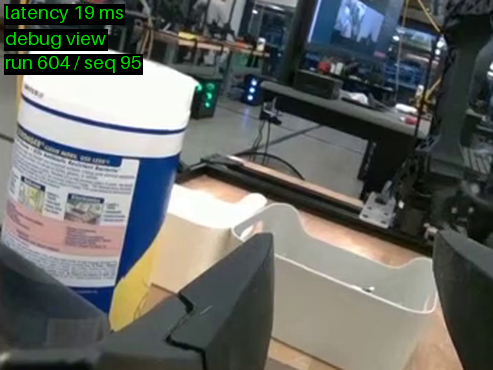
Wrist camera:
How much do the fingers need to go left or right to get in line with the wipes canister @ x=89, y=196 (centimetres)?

left 15.0

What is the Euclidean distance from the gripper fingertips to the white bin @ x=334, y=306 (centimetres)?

30.1

